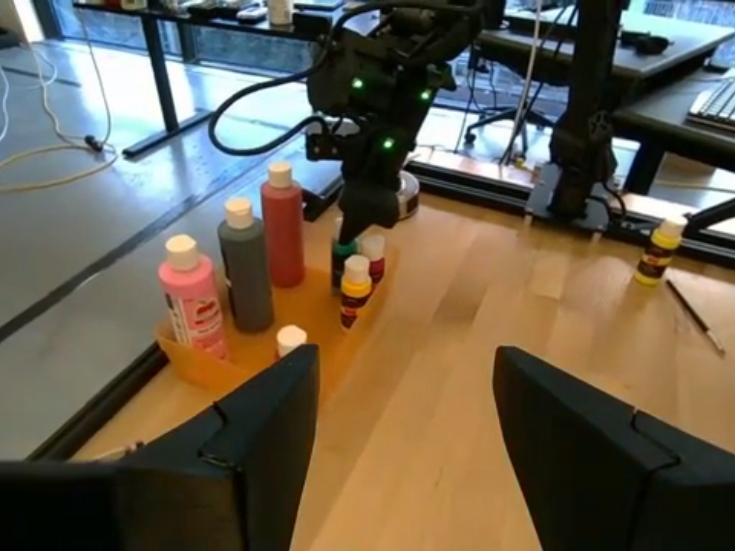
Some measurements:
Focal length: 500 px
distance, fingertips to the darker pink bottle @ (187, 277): 38.5 centimetres
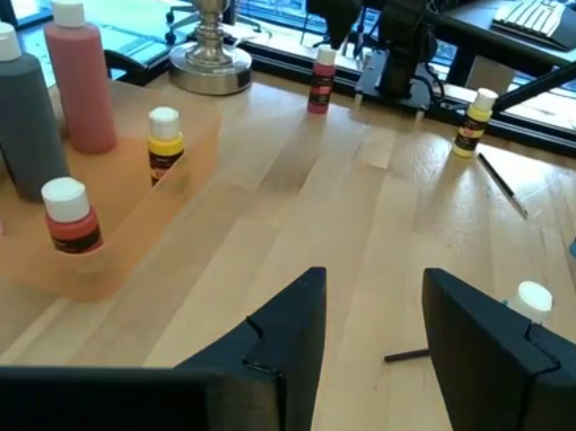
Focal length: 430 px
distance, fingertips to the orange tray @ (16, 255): 32.5 centimetres
